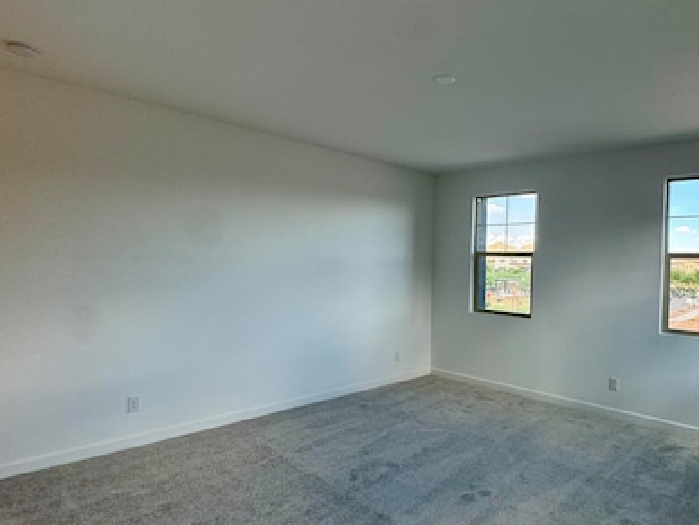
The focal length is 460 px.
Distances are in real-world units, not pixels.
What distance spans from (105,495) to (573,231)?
4.17 m

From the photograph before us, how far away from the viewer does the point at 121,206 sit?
368 centimetres

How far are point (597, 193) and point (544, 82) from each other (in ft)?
6.15

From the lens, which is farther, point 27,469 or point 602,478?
point 27,469

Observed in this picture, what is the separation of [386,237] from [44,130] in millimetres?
3044

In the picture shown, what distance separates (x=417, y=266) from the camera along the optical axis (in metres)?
5.58

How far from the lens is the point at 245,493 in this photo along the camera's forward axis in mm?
2871

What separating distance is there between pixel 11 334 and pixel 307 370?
7.28 feet

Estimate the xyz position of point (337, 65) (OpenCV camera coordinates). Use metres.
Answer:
(-0.03, -1.12, 2.75)

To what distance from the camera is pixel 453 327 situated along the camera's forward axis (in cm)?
545

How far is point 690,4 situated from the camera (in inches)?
69.3

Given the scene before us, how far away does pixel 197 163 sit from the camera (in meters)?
3.99

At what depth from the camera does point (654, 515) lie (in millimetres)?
2305

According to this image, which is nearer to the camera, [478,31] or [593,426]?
[478,31]

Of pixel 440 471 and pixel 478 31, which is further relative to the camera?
pixel 440 471

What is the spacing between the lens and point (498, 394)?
475 centimetres

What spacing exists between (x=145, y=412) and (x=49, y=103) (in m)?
2.20

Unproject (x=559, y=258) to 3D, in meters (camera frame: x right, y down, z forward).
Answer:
(2.14, -0.03, 4.36)

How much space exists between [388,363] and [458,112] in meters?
2.99

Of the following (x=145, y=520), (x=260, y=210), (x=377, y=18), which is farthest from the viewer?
(x=260, y=210)

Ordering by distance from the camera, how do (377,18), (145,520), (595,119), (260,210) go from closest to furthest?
(377,18) < (145,520) < (595,119) < (260,210)

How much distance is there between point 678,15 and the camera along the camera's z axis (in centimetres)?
184

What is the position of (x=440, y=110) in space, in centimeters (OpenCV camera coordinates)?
(70, -111, 338)
